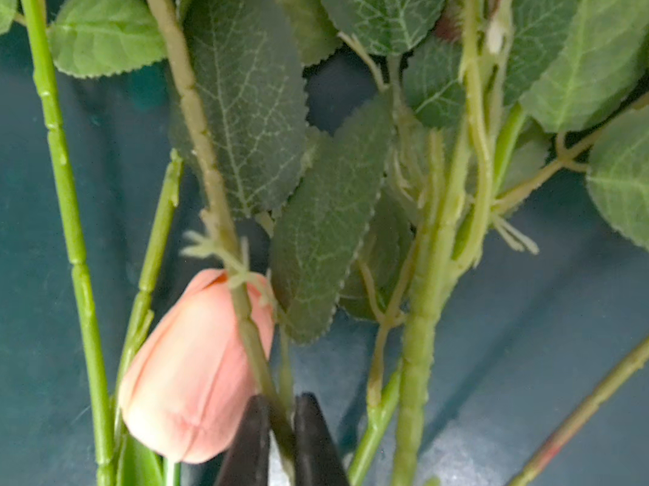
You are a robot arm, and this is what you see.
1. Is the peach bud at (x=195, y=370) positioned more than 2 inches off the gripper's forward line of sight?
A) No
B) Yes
A
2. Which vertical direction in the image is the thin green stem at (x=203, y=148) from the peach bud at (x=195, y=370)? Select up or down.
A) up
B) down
A
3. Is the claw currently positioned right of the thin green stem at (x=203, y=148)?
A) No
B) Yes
B
